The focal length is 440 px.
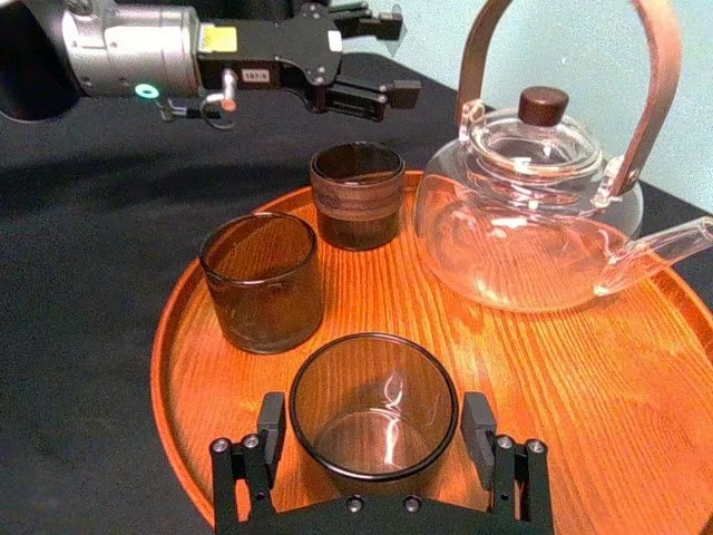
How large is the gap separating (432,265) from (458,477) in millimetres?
136

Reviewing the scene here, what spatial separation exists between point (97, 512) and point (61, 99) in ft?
0.850

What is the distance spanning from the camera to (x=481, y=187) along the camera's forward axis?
261 millimetres

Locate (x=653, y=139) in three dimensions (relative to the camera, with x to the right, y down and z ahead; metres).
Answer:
(0.145, -0.066, 0.214)

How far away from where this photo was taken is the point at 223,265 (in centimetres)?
26.9

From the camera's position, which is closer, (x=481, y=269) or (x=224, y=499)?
(x=224, y=499)

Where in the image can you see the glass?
(374, 407)

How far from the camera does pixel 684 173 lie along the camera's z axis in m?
0.388

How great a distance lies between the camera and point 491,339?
26.8 centimetres

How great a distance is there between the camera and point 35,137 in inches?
20.76

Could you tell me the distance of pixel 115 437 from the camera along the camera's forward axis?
22.7 centimetres

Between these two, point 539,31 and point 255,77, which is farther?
point 539,31

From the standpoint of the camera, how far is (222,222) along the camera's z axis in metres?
0.379

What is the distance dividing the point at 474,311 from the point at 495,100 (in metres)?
0.392

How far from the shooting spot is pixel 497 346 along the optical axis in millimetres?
264

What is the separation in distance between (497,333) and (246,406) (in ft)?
0.506

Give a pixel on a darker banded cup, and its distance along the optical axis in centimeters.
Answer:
(357,196), 30.4 centimeters

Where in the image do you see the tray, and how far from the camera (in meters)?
(623, 368), 0.247 meters

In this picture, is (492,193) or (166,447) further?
(492,193)

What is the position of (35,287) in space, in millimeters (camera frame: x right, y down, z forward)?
(-238, 9, 319)
